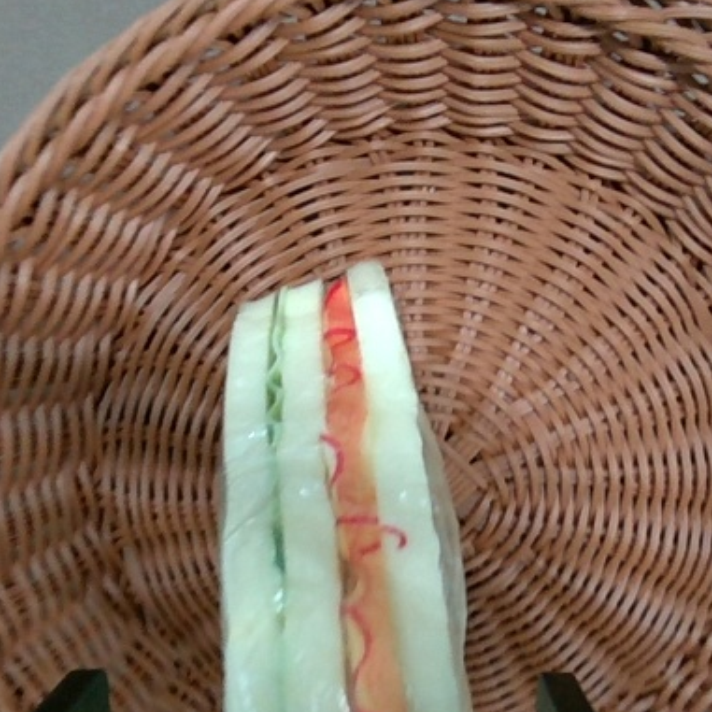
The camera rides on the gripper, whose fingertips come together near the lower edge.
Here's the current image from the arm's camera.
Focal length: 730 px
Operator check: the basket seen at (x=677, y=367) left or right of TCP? right
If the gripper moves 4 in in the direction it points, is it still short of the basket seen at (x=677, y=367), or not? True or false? False
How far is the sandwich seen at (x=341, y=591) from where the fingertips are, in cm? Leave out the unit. 2.5
